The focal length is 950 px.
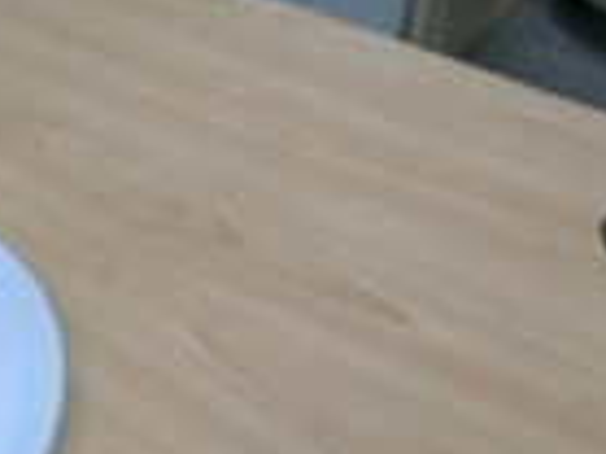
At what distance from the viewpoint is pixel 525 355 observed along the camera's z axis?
331 mm

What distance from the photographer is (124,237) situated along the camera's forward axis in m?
0.356

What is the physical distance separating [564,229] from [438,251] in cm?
5.8

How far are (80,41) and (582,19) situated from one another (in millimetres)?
1599

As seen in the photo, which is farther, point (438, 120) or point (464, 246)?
point (438, 120)

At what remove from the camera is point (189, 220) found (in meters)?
0.370

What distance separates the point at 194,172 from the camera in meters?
0.395

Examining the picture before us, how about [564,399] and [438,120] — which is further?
[438,120]

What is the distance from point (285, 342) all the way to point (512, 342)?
0.080 meters

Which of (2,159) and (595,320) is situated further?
(2,159)

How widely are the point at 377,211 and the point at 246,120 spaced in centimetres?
8.2

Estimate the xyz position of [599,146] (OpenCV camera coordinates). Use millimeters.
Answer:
(132, -35, 445)

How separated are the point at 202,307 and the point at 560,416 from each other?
4.91 inches

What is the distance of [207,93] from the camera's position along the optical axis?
0.446m

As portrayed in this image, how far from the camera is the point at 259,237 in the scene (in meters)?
0.365

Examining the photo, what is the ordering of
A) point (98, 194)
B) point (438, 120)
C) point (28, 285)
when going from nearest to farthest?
1. point (28, 285)
2. point (98, 194)
3. point (438, 120)

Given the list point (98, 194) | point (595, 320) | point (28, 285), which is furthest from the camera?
point (98, 194)

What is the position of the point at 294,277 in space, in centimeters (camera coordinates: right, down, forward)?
(-0.4, 1.9, 35.0)

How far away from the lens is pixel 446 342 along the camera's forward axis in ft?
1.087

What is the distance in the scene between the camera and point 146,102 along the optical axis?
1.424 feet

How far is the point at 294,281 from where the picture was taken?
347 mm

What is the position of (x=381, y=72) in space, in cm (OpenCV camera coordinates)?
(3.7, -7.4, 47.8)

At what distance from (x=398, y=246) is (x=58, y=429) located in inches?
6.02
